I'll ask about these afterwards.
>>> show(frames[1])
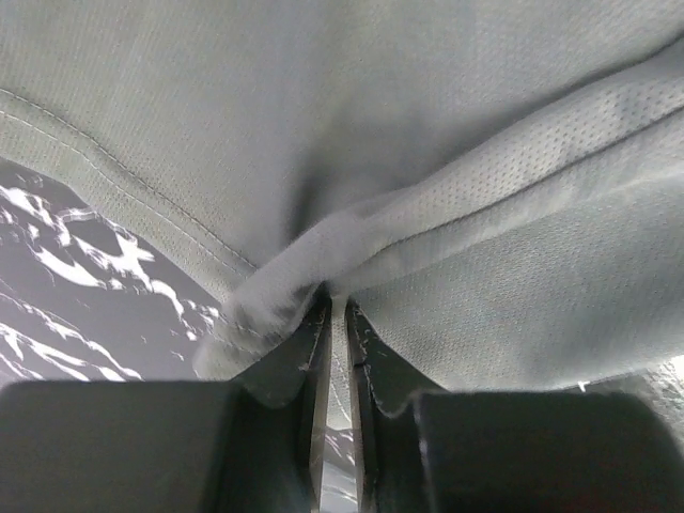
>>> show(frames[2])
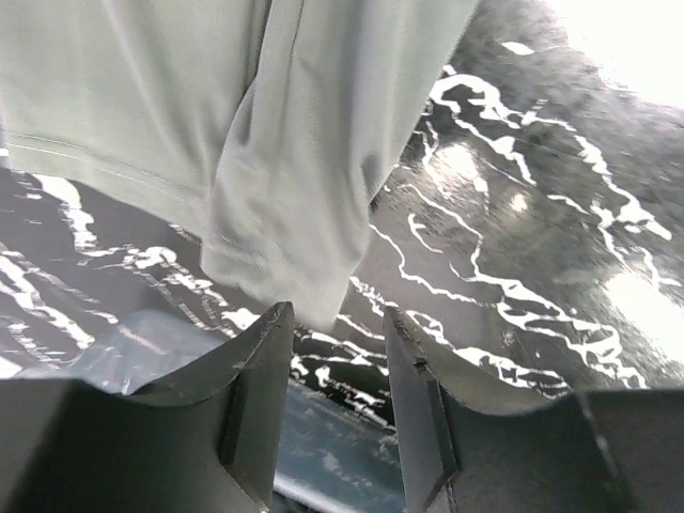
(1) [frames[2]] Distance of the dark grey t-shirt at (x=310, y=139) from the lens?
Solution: 198 mm
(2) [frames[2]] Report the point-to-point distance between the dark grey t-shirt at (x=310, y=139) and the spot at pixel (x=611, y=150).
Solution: 133 mm
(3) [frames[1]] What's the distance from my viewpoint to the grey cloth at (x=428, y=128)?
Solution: 116 mm
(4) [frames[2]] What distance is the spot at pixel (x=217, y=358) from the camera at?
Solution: 92 mm
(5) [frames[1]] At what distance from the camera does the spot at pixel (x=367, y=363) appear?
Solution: 90 mm
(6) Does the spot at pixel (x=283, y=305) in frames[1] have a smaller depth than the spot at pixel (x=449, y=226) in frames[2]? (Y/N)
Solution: Y
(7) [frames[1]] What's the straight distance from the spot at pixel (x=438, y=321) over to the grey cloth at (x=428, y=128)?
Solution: 67 mm
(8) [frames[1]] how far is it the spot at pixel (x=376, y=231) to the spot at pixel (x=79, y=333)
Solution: 174 mm
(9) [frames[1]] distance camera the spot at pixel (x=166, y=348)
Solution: 200 mm
